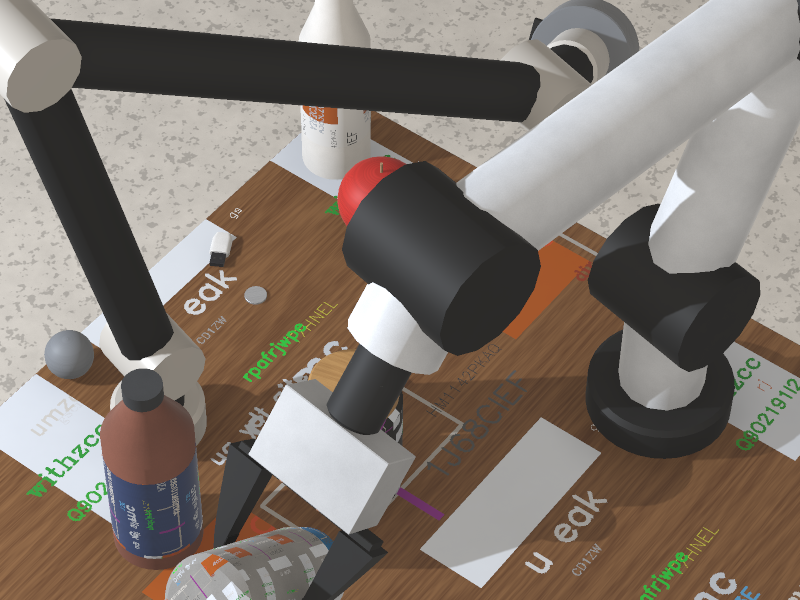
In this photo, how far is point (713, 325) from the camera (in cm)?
190.0

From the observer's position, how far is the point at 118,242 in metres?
1.798

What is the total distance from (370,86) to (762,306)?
1.322 meters

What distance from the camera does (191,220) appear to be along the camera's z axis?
3.078 meters

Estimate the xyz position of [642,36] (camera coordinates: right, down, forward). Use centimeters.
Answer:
(31.6, -34.3, 329.3)

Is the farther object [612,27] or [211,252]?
[211,252]

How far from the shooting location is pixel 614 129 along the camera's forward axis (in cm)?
168.5

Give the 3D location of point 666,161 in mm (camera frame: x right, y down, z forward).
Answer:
(332, -172, 3148)

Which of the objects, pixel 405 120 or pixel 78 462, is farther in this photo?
pixel 405 120

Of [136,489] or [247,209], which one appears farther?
[247,209]

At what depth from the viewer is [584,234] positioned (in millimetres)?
2157

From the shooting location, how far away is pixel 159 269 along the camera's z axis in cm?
212.7

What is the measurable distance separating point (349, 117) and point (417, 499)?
1.168ft

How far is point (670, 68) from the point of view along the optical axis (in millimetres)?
1708

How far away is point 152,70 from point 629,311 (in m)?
0.443

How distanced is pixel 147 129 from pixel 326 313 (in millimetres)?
1132

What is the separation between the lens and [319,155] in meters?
2.177
